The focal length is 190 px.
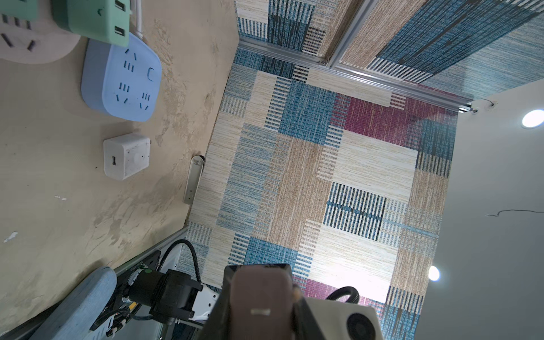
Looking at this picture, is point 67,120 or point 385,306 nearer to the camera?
point 67,120

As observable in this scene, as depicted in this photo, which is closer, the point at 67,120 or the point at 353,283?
the point at 67,120

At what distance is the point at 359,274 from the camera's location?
2.353 ft

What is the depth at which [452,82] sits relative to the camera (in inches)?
26.21

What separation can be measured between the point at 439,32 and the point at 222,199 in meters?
0.825

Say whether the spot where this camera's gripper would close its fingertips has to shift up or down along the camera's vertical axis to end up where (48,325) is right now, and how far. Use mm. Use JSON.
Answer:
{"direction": "down", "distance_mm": 142}

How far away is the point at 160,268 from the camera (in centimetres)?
53.5

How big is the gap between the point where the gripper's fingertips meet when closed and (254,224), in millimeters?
672

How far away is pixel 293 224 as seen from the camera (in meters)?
0.737

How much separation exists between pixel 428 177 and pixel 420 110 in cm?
25.1

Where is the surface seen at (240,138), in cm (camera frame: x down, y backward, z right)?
(-9.7, -77.0, -8.4)

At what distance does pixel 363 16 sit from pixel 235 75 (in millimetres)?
473

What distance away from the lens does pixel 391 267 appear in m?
0.715

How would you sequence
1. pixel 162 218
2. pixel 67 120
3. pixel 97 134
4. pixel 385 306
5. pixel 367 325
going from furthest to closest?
pixel 385 306 → pixel 162 218 → pixel 97 134 → pixel 67 120 → pixel 367 325

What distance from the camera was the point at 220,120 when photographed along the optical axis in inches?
30.54

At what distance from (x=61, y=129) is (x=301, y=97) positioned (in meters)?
0.720

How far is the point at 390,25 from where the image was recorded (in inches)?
21.41

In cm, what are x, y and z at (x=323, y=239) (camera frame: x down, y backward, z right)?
(27.1, -72.9, 23.8)

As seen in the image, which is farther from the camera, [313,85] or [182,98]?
[313,85]

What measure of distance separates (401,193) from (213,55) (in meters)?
0.808

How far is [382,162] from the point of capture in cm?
74.5

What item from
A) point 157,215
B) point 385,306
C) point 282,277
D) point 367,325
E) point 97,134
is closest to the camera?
point 282,277

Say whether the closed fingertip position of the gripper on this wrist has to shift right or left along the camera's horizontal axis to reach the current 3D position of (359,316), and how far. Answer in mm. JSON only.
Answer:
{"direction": "right", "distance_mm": 84}

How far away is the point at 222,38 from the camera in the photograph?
581 mm

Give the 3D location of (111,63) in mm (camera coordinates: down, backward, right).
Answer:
(-106, -214, -169)

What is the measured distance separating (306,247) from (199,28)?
0.730 meters

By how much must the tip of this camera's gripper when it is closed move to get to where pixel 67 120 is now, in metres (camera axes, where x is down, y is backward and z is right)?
(-0.096, -0.119, -0.216)
